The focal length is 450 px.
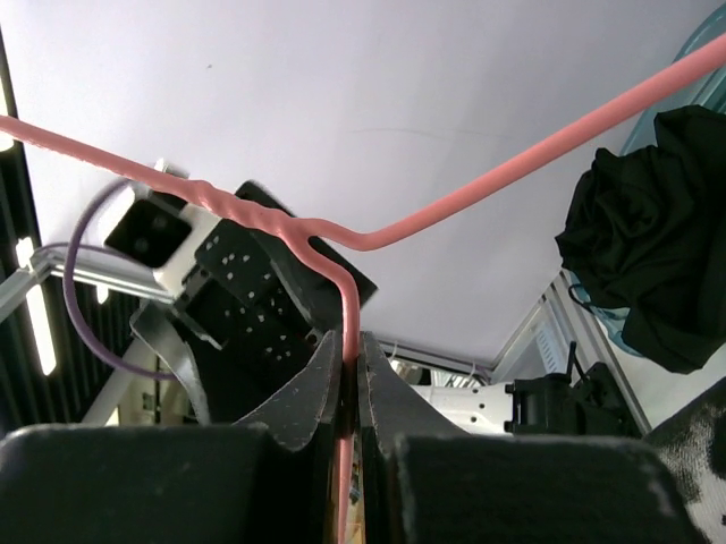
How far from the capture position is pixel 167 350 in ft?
0.84

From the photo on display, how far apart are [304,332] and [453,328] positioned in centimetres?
65.7

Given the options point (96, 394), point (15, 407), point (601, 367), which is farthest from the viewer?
point (96, 394)

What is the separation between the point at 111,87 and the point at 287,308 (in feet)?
1.83

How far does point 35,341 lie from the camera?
2.85m

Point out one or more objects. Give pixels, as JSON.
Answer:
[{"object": "wire", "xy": [449, 205]}]

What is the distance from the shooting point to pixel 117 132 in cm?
68.0

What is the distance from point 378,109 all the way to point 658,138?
347mm

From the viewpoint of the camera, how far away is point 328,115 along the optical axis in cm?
64.3

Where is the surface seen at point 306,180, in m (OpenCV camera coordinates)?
(-0.090, -0.153, 0.716)

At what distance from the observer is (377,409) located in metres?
0.08

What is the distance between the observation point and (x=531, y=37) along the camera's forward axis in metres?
0.55

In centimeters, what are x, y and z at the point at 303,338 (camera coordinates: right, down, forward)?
(-3.7, 3.9, 27.5)

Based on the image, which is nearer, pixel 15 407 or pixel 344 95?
pixel 344 95

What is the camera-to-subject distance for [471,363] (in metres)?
0.94

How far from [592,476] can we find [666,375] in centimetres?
60.0

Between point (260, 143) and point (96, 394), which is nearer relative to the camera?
point (260, 143)

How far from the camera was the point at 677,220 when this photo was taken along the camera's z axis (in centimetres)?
39.0
